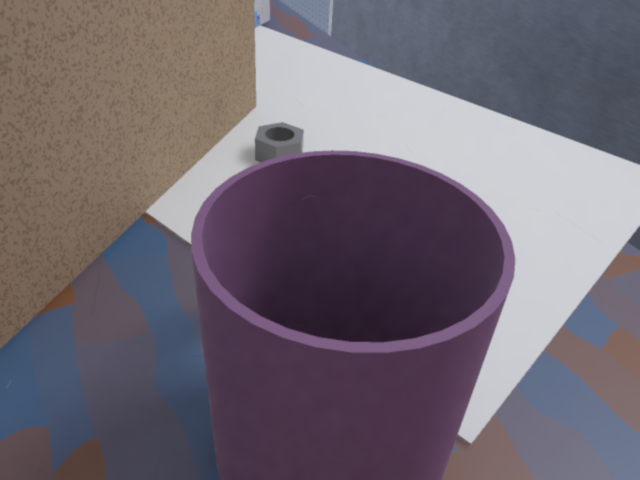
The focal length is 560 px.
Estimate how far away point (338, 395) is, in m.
0.135
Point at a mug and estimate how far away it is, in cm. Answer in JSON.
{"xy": [348, 283], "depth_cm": 23.0}
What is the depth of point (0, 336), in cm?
25.0
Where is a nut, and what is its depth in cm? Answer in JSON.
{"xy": [278, 148], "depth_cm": 37.5}
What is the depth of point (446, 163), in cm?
40.3
